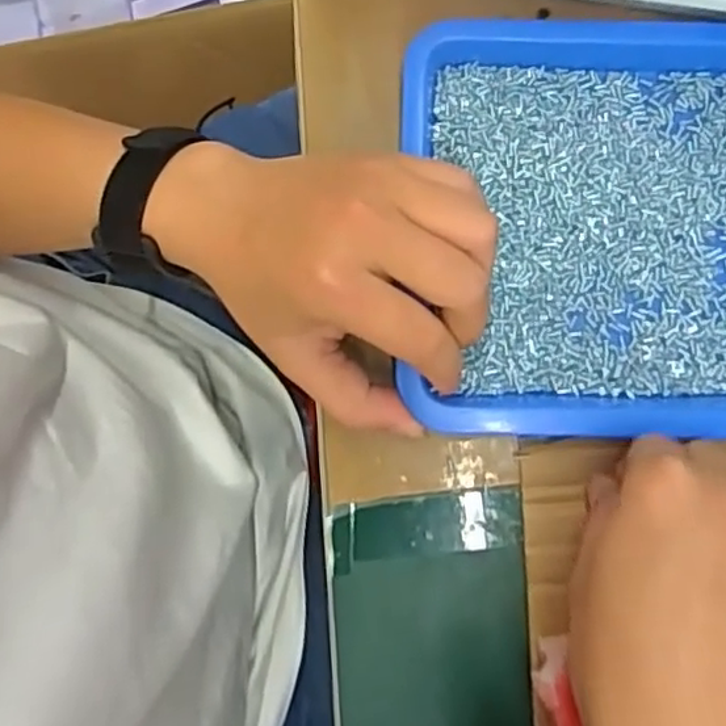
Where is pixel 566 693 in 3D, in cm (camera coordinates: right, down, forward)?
(7.4, 10.8, 30.7)

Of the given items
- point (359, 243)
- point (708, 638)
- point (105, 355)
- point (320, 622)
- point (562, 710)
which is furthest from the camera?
point (320, 622)

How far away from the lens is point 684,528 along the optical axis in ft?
0.825

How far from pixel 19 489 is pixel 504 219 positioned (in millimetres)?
218

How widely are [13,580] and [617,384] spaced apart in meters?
0.236

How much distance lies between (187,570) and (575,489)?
17.4cm

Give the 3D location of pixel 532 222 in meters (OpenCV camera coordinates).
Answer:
(0.075, -0.064, 0.331)

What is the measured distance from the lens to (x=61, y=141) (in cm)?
35.2

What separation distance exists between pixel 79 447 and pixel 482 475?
176mm

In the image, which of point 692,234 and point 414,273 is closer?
point 414,273

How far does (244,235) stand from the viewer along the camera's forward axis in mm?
305

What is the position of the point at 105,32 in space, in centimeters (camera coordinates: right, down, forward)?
(-24.1, -31.3, 69.2)

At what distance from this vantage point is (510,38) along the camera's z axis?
315 millimetres

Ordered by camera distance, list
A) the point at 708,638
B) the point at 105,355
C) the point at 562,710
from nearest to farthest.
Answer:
the point at 708,638, the point at 562,710, the point at 105,355

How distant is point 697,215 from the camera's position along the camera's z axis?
32.9 cm

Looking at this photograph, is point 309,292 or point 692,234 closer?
point 309,292

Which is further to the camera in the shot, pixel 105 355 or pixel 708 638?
pixel 105 355

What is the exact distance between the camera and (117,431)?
39.8 centimetres

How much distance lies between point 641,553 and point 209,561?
21.3cm

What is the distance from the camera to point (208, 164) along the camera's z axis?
0.333 metres

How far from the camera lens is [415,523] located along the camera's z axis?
35.3 centimetres

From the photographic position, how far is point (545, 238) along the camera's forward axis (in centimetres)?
33.2
